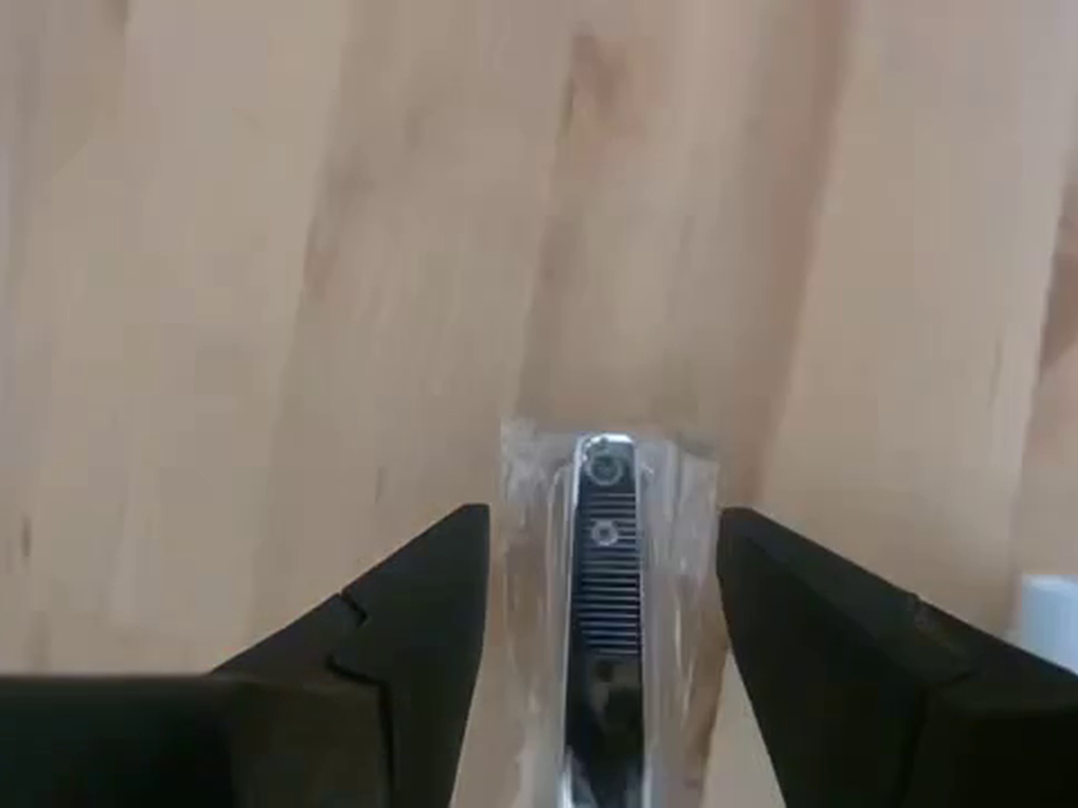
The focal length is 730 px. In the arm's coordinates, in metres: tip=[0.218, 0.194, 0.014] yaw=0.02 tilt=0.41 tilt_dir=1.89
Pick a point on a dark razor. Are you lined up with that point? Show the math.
Dark razor: pixel (603, 607)
Spot straight below the gripper: (622, 517)
Offset right in the picture: about -0.003 m
Offset up in the picture: about -0.015 m
Picture right, in the arm's axes = (cos(yaw), sin(yaw)) = (cos(0.02), sin(0.02)) = (1.000, 0.020)
Picture up, in the arm's axes = (-sin(yaw), cos(yaw)) = (-0.020, 1.000)
Move = offset right * picture right + offset up * picture up = -0.003 * (1.000, 0.020) + (-0.015) * (-0.020, 1.000) = (-0.003, -0.015) m
Target = tip + move = (0.218, 0.194) + (-0.003, -0.015) = (0.215, 0.179) m
Length of the move = sqrt((-0.003)^2 + (-0.015)^2) = 0.015 m
Lined up (within 0.02 m)? 0.015 < 0.02, so yes
